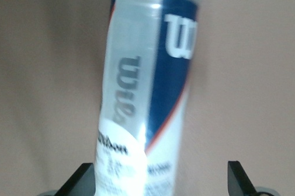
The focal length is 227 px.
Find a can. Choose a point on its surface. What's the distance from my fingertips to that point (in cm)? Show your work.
Where the fingertips would meet: at (161, 166), depth: about 16.4 cm
Can: at (146, 112), depth: about 15.6 cm
Forward = object depth - fingertip depth = 15.6 - 16.4 = -0.8 cm
Right of the fingertips: about -1.0 cm
Down from the fingertips: about -4.0 cm
Total distance = sqrt(forward^2 + right^2 + down^2) = sqrt((-0.8)^2 + (-1.0)^2 + (-4.0)^2) = 4.2 cm
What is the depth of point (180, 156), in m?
0.26
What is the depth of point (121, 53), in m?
0.15
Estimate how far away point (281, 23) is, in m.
0.25
